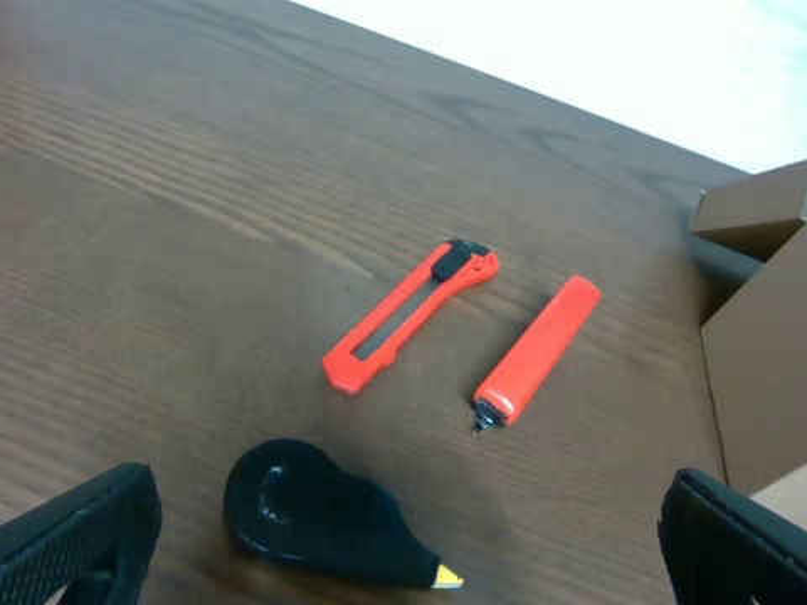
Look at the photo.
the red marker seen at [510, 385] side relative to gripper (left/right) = Right.
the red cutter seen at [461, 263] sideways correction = 32 mm to the right.
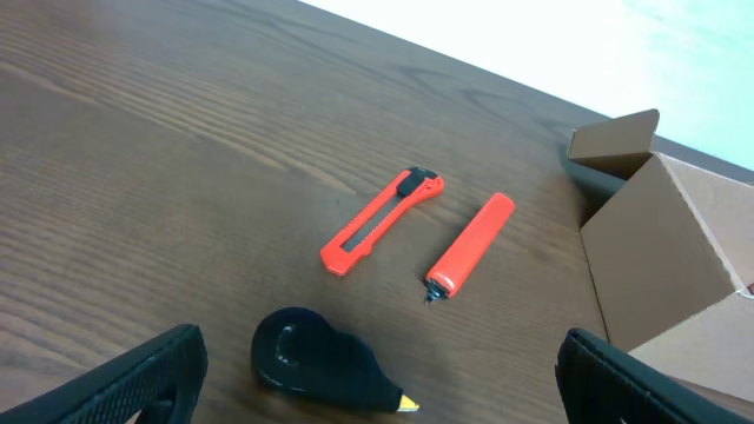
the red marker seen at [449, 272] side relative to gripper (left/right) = Right.
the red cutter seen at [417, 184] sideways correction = 32 mm to the right.
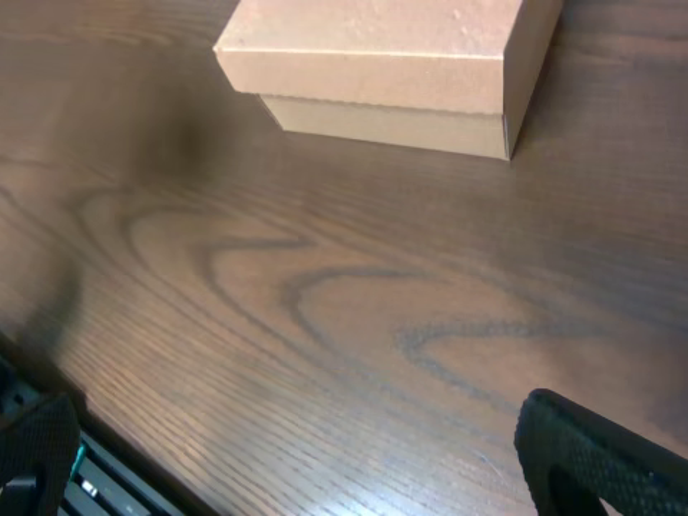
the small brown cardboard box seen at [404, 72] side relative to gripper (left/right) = Right.
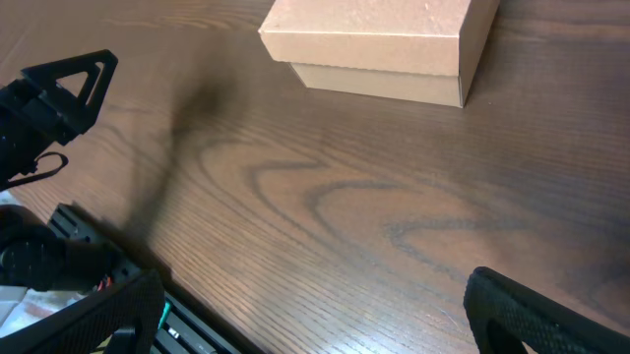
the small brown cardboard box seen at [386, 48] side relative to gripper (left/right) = Right.
